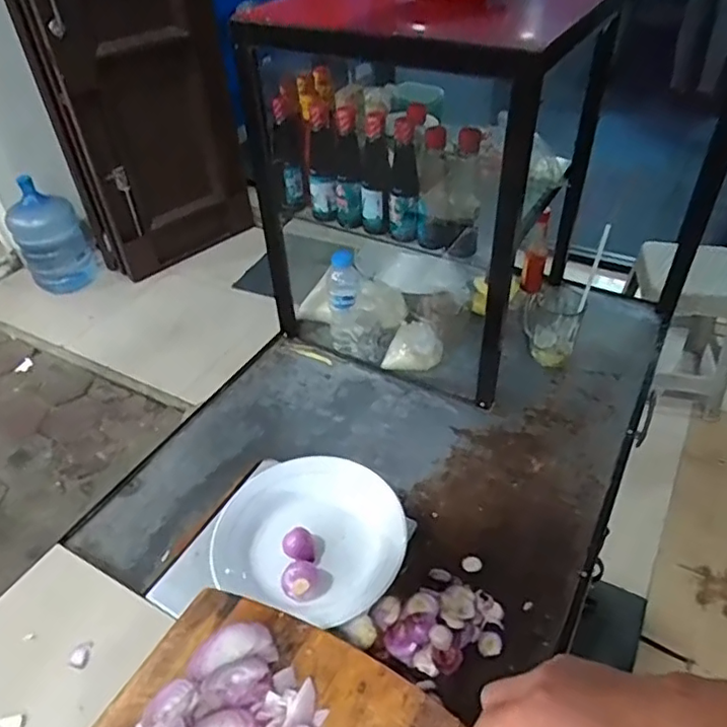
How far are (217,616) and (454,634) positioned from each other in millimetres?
262

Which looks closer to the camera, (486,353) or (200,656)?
(200,656)

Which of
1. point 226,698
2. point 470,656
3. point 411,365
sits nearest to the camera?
point 226,698

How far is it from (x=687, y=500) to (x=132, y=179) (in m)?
2.363

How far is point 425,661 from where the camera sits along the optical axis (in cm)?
63.0

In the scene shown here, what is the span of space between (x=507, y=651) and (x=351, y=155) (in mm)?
627

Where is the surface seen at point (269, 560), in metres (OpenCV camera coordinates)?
(-0.111, 0.232, 0.705)

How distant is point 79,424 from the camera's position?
6.958 ft

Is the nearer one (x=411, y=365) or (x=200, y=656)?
(x=200, y=656)

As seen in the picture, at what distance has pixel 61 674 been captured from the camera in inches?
24.88

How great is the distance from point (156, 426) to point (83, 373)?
19.84 inches

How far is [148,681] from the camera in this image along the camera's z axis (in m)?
0.485

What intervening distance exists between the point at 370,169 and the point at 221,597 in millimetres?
541

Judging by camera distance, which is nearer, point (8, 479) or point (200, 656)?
point (200, 656)

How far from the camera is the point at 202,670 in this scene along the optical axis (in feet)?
1.574

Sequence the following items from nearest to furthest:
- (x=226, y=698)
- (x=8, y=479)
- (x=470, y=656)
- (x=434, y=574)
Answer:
(x=226, y=698), (x=470, y=656), (x=434, y=574), (x=8, y=479)

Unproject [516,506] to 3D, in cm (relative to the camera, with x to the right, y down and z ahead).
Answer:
(20.0, 18.6, 77.1)

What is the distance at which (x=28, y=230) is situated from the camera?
250.9 cm

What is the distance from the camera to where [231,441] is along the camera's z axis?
86.7cm

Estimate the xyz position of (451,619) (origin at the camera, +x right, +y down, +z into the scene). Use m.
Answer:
(0.097, 0.281, 0.655)

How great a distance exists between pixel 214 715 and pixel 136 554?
342 mm

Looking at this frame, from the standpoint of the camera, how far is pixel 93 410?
2162 mm

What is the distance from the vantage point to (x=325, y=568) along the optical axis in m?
0.693
